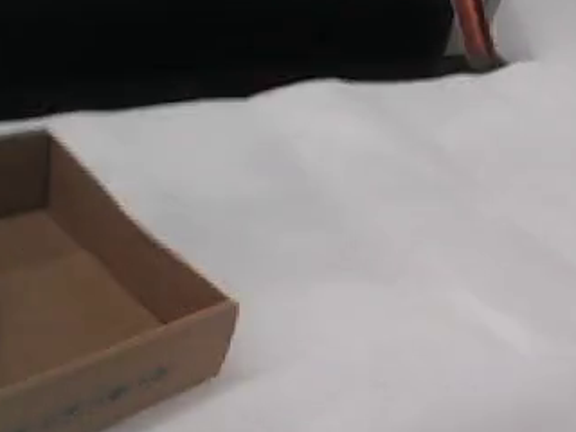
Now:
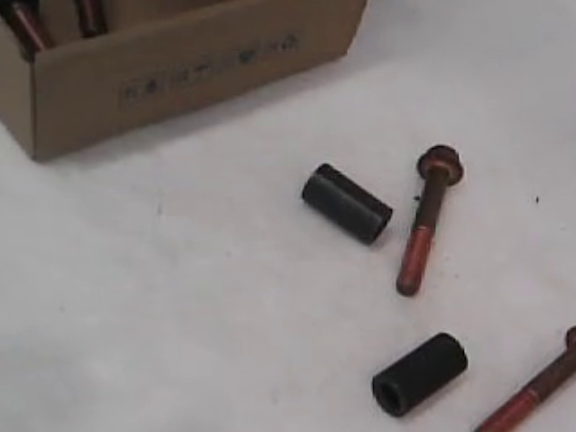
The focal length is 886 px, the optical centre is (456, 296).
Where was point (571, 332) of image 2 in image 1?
out of view
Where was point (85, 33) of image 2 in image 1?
out of view
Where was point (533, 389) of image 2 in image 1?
out of view
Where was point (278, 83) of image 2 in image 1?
[150, 409]
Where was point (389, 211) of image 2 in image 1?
out of view
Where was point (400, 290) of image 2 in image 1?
out of view
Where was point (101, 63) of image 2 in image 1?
out of view
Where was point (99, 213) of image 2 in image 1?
out of view
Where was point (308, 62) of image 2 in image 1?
[180, 386]
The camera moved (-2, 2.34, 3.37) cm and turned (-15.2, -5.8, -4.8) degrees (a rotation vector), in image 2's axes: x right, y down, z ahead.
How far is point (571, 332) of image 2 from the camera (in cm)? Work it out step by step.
In image 1: out of view, so can't triangulate
Depth by eye ≈ 35.7 cm
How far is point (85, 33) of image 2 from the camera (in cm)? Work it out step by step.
In image 1: out of view, so can't triangulate
Depth by eye ≈ 35.5 cm
